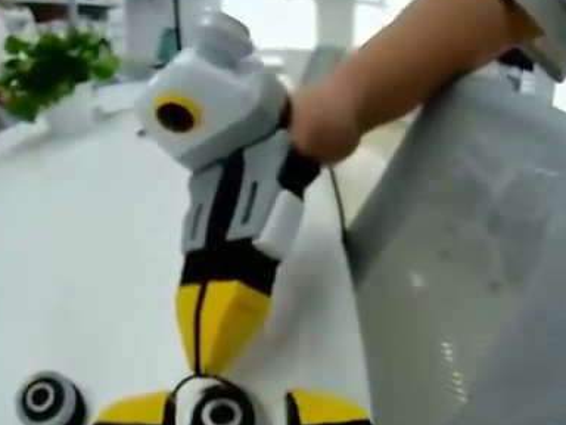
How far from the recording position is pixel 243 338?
141mm

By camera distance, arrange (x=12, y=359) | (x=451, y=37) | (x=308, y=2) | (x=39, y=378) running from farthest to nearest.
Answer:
1. (x=308, y=2)
2. (x=451, y=37)
3. (x=12, y=359)
4. (x=39, y=378)

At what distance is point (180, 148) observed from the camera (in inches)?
7.09

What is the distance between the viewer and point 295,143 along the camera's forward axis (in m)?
0.177

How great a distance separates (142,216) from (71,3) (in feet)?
11.767

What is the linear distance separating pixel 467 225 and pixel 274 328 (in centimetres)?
15.4

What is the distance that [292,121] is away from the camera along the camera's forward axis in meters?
0.188

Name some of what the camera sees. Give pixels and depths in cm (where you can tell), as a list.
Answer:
- thin black rubber ring (187, 391)
- small metal wheel (223, 416): 12.6 cm

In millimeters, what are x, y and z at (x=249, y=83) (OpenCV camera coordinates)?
(-15, -69, 158)

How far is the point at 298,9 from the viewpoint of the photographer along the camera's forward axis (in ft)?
13.256

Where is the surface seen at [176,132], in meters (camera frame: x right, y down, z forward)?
(-0.059, -0.047, 0.168)

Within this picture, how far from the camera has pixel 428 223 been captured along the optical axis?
0.231 m

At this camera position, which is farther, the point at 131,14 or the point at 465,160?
the point at 131,14

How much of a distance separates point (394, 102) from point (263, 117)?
12.3 centimetres

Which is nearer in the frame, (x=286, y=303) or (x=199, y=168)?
(x=199, y=168)

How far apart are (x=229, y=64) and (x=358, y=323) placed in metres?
0.189

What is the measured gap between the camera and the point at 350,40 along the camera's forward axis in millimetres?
4240

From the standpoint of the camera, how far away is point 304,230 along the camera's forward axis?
1.019ft
